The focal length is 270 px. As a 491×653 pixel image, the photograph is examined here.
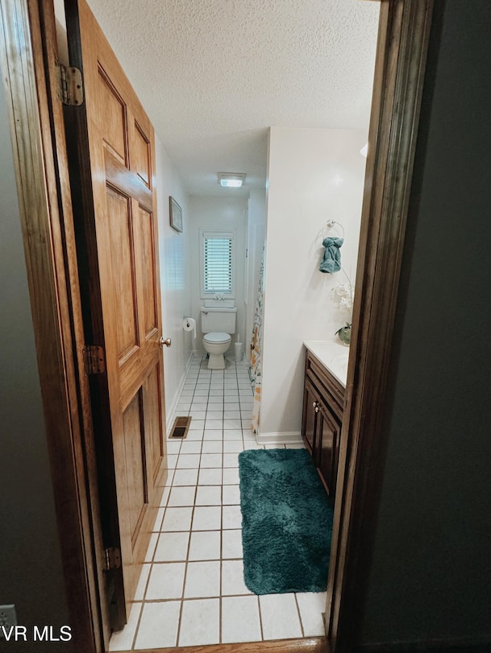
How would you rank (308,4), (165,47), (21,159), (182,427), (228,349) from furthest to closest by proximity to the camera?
(228,349)
(182,427)
(165,47)
(308,4)
(21,159)

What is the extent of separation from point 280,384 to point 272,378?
0.31ft

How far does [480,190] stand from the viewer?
719mm

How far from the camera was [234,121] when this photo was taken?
72.9 inches

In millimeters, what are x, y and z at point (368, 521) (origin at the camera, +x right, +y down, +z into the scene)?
(402, 637, 912)

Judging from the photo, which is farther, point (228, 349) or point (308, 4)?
point (228, 349)

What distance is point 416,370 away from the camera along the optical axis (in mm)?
810

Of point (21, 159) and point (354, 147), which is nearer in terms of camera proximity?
point (21, 159)

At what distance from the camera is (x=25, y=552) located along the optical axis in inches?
34.1

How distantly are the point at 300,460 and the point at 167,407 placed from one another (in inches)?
49.4

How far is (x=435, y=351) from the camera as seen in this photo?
2.63 ft

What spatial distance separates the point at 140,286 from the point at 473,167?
4.16ft

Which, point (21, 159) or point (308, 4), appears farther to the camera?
point (308, 4)

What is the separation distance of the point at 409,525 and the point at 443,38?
138 cm

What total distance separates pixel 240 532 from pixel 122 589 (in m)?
0.66

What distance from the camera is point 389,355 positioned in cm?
80

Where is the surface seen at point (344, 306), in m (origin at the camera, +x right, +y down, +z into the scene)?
(0.79, -0.16, 2.18)

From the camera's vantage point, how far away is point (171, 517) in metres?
1.64

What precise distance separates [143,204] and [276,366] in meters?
1.52

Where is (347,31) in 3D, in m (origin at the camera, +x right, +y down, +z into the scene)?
(0.41, -1.20, 1.09)

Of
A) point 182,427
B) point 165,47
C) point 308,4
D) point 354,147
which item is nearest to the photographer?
point 308,4

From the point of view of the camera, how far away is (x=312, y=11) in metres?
1.00

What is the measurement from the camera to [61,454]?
0.81 m
